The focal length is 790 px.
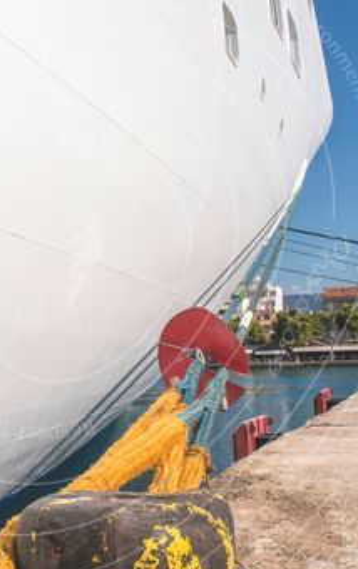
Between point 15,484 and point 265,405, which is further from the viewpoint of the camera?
point 265,405

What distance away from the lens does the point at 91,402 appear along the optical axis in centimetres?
634

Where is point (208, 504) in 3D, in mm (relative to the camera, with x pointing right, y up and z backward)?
(98, -771, -2769)

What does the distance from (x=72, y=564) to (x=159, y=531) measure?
1.01 ft

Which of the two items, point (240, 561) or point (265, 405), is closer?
point (240, 561)

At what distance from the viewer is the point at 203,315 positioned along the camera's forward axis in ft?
16.4

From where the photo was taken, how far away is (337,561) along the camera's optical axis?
16.0 feet

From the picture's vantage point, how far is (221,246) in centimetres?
879

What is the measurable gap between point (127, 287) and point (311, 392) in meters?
30.5

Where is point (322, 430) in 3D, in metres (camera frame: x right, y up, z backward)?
(2.09, -2.19, -12.01)

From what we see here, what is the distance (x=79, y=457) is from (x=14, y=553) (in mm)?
9594

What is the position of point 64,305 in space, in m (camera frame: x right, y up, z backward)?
(-0.72, -0.13, -4.90)

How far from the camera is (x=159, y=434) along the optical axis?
143 inches

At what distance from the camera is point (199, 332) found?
4990mm

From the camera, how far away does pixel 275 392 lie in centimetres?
3654

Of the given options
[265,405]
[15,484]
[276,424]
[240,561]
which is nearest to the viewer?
[240,561]

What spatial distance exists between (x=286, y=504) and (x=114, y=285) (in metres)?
2.51

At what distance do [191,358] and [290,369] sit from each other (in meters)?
57.6

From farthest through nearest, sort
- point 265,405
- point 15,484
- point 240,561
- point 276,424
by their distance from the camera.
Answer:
point 265,405, point 276,424, point 15,484, point 240,561

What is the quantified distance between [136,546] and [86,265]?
2.83 m

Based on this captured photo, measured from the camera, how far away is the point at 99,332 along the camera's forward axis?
5636 millimetres

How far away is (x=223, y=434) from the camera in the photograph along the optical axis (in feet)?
62.6
